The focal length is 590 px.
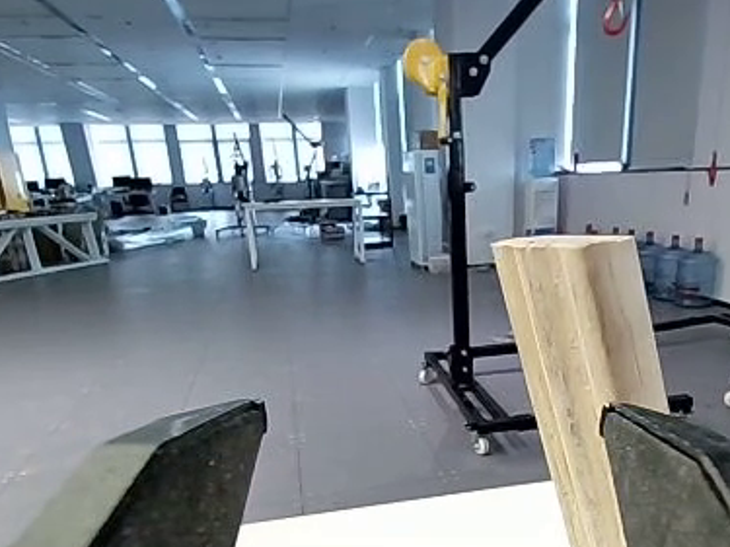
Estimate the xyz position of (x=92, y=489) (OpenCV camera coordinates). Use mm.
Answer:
(-29, 24, 66)

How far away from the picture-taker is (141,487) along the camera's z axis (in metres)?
0.067

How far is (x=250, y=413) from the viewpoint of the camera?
95 mm

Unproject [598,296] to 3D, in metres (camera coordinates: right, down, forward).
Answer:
(0.058, 0.005, 0.141)

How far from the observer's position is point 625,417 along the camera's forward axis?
0.084 meters

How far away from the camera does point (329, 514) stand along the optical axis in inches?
17.07

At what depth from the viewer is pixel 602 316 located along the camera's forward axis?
13.8 centimetres

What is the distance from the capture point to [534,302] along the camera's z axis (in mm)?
146

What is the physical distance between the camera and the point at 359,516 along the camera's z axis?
429mm

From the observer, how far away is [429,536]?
1.299 ft

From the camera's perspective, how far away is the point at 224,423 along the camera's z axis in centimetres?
8.6
